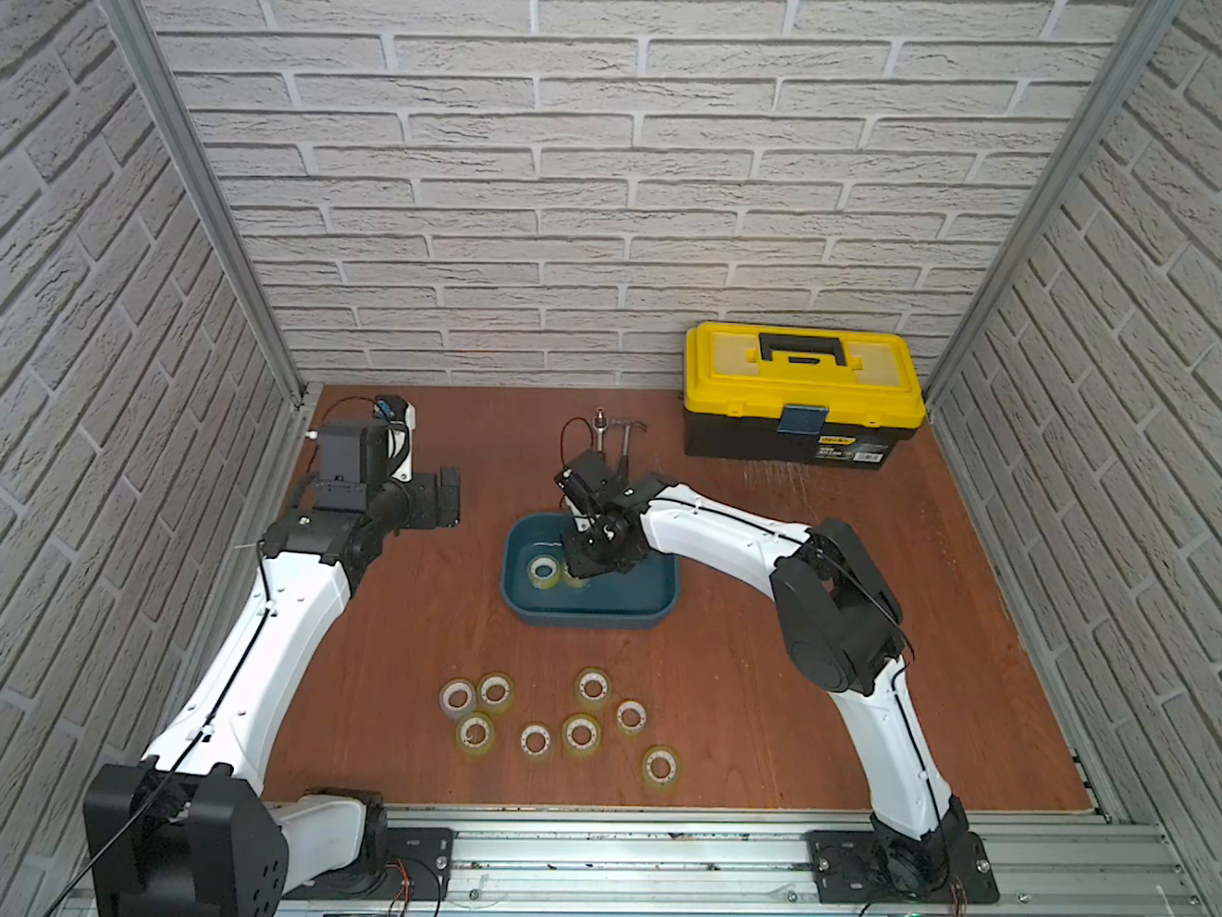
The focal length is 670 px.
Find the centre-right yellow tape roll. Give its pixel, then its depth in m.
(631, 715), 0.863 m
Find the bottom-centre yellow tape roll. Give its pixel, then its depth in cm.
(582, 734), 84.6 cm
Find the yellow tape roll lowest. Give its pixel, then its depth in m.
(660, 764), 0.828 m
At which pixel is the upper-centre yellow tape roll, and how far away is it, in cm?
(593, 684), 88.5 cm
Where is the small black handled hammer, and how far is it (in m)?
(629, 424), 1.175 m
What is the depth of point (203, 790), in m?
0.40
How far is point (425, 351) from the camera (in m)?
1.21
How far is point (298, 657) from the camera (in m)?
0.50
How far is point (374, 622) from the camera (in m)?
0.95
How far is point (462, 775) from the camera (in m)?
0.83
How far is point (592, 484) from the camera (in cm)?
79.2
